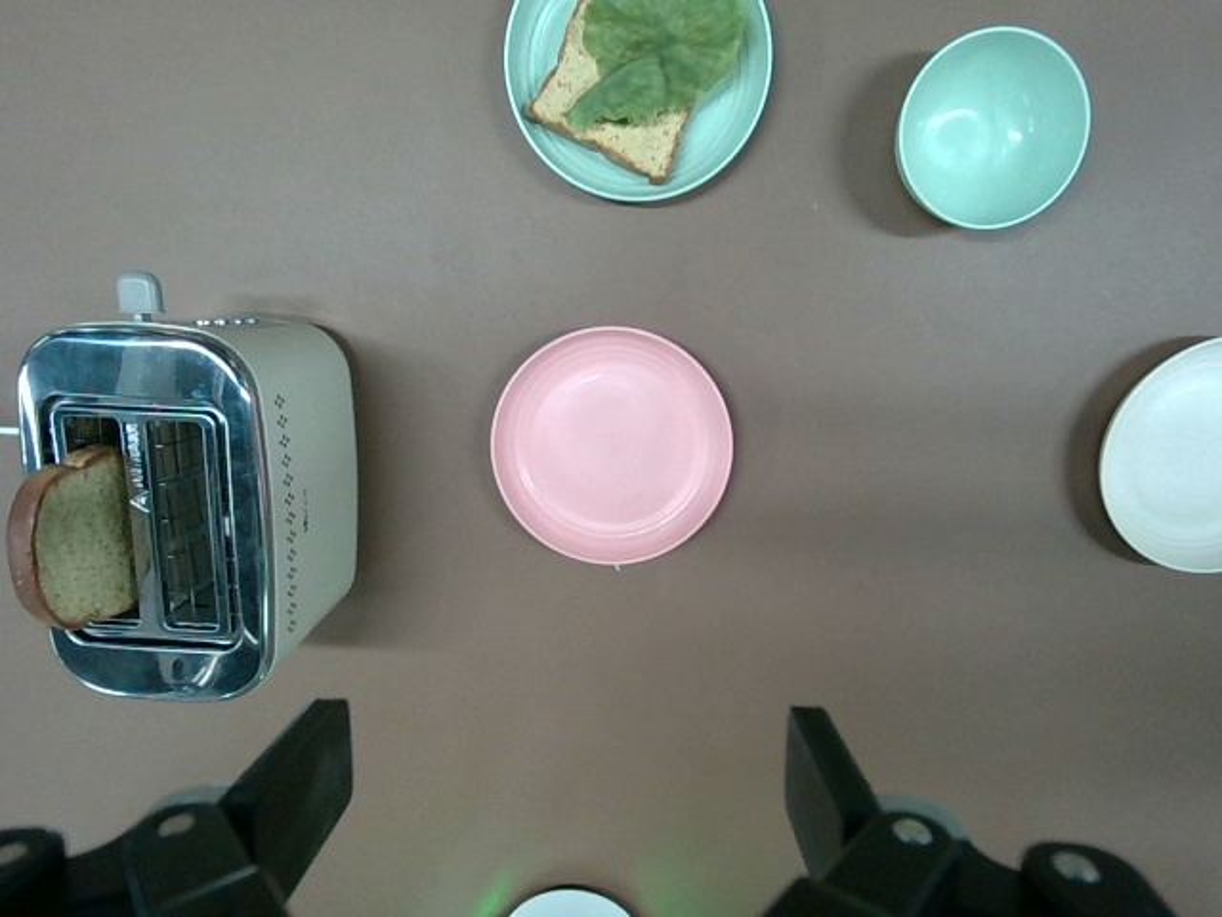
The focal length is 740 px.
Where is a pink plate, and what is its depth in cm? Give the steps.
Location: (613, 440)
Endpoints: (504, 391), (719, 499)
Size in pixels = √((719 − 504)² + (499 − 391)²) = 241 px
True size ≈ 20.0 cm
Depth = focal length × true size / size in pixels = 740 × 20.0 / 241 = 61.4 cm
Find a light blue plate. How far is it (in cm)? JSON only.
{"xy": [722, 123], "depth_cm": 56.5}
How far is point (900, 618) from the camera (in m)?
0.652
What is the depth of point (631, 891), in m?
0.714
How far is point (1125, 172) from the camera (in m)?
0.575
